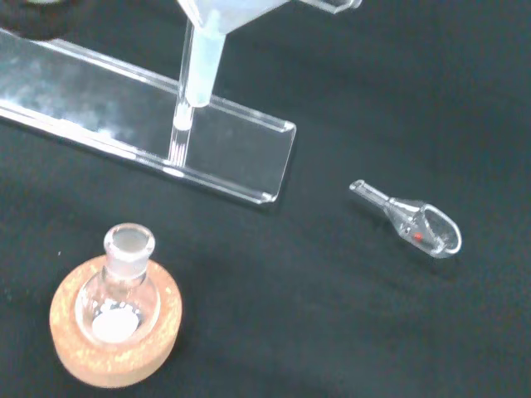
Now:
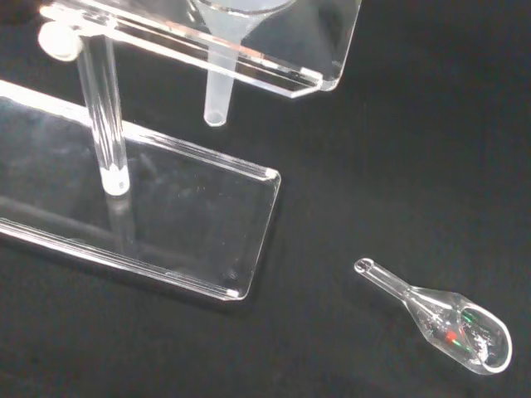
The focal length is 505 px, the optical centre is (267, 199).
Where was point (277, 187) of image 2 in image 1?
[293, 135]
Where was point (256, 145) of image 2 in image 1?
[277, 108]
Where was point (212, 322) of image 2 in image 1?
[252, 214]
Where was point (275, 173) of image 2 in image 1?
[292, 125]
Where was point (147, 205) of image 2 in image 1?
[202, 139]
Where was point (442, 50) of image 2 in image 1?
[408, 57]
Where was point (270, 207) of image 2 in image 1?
[289, 147]
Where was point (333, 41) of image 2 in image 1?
out of view
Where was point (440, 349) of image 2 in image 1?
[411, 243]
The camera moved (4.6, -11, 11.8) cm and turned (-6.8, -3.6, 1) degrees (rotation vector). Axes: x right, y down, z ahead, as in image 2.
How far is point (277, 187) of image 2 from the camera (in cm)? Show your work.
In image 1: (293, 135)
Lens distortion: small
With the camera's turn undone = (293, 135) rotated by (6.8, 3.6, -1) degrees = (324, 72)
Disparity in y = 72 − 187 = -115 px
Pixels from centre = 72 − 199 = -127 px
Depth = (focal length × move down − pixels from centre × move ahead) / disparity = (505 × (-11) − (-127) × 11.8) / (-115) = (-5555 − (-1498.6)) / (-115) = -4056.4 / (-115) = 35.3 cm
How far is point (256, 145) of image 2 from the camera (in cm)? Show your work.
In image 1: (277, 108)
Lens distortion: small
With the camera's turn undone = (277, 108) rotated by (6.8, 3.6, -1) degrees = (307, 44)
Disparity in y = 44 − 145 = -101 px
Pixels from centre = 44 − 199 = -155 px
Depth = (focal length × move down − pixels from centre × move ahead) / disparity = (505 × (-11) − (-155) × 11.8) / (-101) = (-5555 − (-1829)) / (-101) = -3726 / (-101) = 36.9 cm
